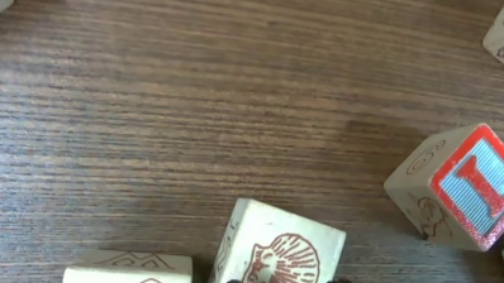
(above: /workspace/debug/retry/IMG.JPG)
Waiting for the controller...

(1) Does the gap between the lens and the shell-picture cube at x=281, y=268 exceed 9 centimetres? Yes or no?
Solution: yes
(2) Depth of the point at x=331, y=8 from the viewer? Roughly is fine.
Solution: about 16 centimetres
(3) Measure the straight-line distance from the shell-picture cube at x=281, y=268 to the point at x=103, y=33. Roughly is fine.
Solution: about 10 centimetres
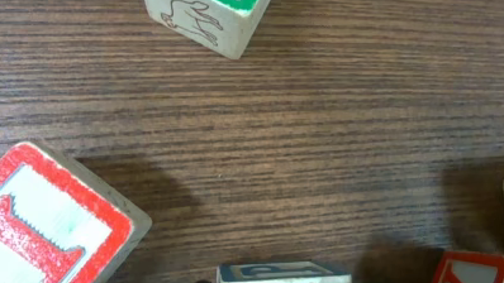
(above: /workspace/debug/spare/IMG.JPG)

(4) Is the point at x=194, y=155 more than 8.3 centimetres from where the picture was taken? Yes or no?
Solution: yes
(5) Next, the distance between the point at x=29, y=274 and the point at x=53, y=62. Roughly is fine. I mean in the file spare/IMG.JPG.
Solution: about 7 centimetres
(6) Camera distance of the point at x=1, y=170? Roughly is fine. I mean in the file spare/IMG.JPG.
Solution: about 9 centimetres
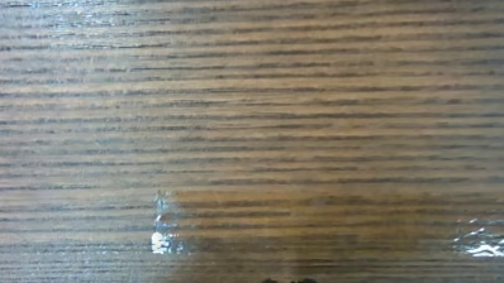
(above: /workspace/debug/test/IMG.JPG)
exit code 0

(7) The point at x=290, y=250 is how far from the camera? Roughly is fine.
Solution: about 10 centimetres
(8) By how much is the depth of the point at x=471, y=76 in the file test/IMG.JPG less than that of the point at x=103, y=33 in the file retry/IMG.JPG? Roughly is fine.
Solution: 6 centimetres
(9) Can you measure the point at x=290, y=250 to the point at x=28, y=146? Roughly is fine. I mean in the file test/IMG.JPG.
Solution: about 7 centimetres
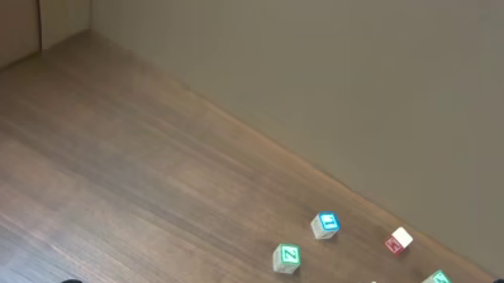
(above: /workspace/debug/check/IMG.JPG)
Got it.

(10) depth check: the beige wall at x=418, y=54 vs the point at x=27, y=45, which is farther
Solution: the point at x=27, y=45
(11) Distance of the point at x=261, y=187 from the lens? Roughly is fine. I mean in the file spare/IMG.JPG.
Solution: about 13 centimetres
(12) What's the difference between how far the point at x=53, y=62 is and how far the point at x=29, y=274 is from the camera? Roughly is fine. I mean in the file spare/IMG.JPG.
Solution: about 4 centimetres
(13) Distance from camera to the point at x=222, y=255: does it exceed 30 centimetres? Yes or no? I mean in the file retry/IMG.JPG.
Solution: no
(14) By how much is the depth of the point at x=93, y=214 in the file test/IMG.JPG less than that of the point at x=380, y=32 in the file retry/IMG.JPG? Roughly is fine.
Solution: 5 centimetres
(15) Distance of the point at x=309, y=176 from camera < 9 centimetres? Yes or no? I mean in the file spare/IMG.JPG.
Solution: no
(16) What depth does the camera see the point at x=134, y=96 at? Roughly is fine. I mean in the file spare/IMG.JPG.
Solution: about 13 centimetres
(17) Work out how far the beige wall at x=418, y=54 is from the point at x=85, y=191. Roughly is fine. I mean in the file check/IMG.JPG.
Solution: about 51 centimetres
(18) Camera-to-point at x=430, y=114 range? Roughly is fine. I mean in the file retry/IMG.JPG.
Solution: about 16 centimetres
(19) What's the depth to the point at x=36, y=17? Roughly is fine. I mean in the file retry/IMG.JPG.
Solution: about 14 centimetres
